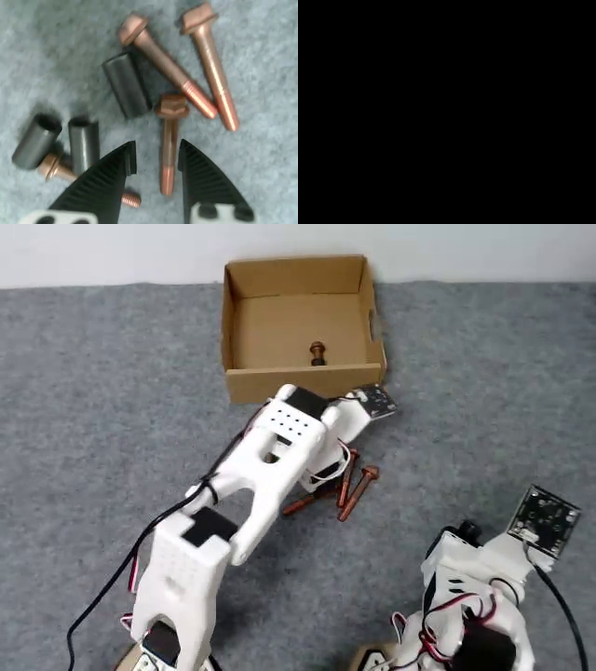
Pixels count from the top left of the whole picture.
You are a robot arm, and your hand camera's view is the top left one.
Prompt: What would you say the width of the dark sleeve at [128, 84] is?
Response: approx. 0.017 m

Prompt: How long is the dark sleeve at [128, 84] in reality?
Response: approx. 0.035 m

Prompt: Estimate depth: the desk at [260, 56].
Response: approx. 0.122 m

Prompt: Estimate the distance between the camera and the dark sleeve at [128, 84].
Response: approx. 0.115 m

